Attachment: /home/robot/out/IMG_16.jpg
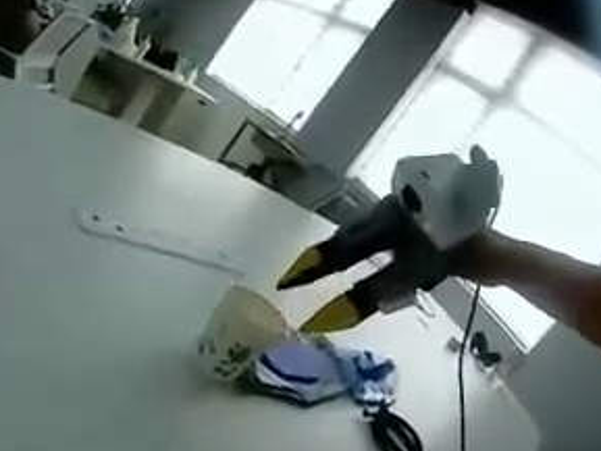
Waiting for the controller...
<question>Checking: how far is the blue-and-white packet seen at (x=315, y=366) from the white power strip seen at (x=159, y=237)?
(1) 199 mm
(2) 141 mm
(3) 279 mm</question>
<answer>3</answer>
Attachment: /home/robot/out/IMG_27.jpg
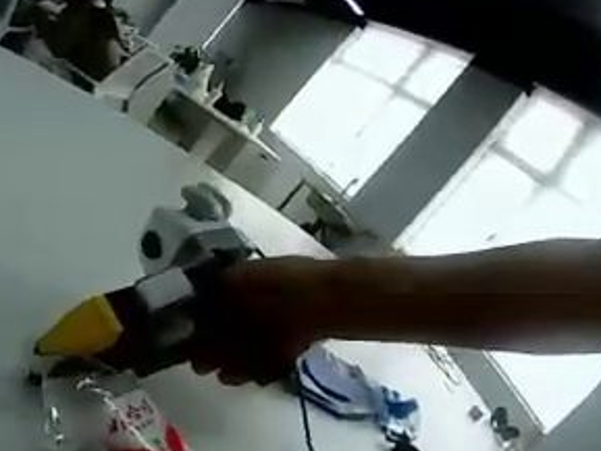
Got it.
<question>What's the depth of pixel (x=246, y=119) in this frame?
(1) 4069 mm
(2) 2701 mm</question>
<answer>1</answer>
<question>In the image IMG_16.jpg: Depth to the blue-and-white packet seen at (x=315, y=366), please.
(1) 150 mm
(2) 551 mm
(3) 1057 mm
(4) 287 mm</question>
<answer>2</answer>
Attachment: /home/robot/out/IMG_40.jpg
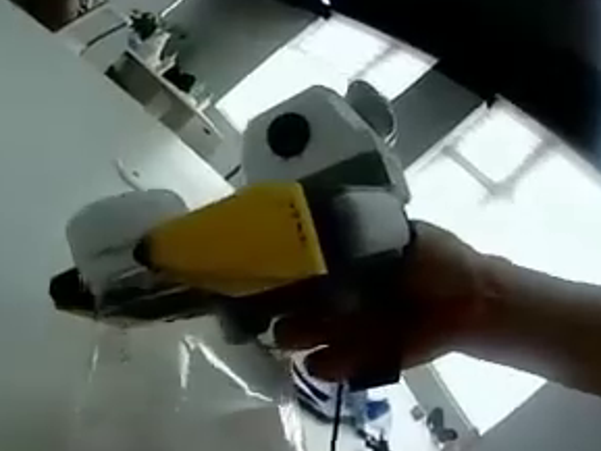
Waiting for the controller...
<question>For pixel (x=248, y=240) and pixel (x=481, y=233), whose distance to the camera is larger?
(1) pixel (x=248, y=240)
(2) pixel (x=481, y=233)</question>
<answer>2</answer>
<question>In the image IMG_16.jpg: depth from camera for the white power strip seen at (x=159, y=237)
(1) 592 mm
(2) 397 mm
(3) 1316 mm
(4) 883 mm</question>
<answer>1</answer>
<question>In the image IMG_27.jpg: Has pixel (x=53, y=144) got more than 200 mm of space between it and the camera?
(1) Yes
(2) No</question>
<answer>1</answer>
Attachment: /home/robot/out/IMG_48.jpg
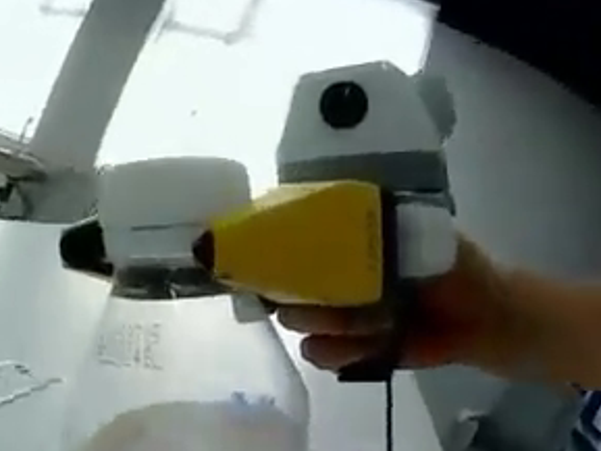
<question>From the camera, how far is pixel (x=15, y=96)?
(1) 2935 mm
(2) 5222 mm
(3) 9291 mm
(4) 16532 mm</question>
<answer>1</answer>
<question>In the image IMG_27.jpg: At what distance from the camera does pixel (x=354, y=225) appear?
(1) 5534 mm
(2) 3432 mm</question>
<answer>2</answer>
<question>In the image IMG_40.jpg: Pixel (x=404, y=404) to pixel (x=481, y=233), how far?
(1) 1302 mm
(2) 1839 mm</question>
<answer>2</answer>
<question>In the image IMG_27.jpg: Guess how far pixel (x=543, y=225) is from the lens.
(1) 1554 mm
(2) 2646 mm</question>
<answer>2</answer>
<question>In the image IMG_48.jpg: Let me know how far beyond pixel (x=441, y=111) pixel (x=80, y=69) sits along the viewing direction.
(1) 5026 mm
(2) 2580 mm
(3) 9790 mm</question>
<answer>2</answer>
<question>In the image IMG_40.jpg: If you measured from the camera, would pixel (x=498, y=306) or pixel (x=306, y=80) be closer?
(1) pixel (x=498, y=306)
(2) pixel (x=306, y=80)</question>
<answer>1</answer>
